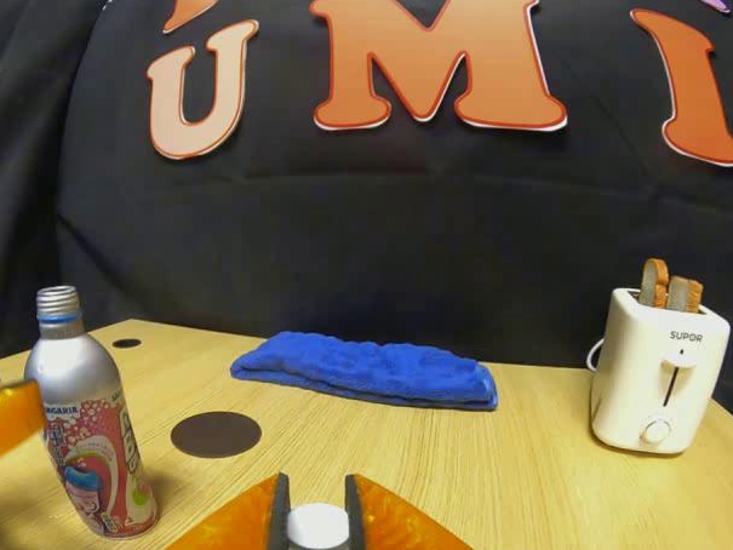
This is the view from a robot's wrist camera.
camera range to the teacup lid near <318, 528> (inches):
4.1
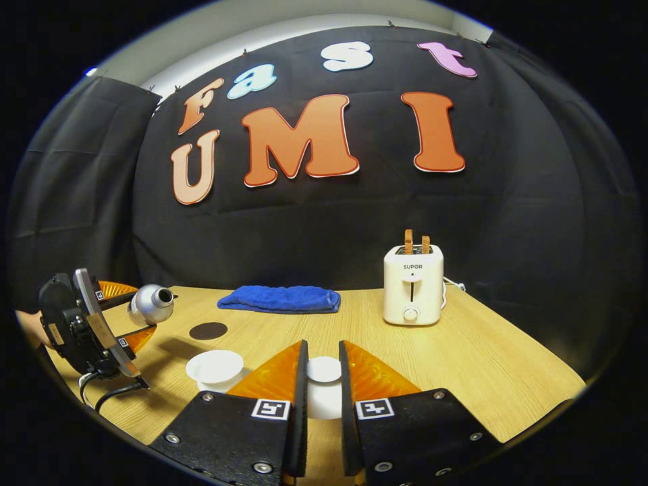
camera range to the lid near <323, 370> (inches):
4.4
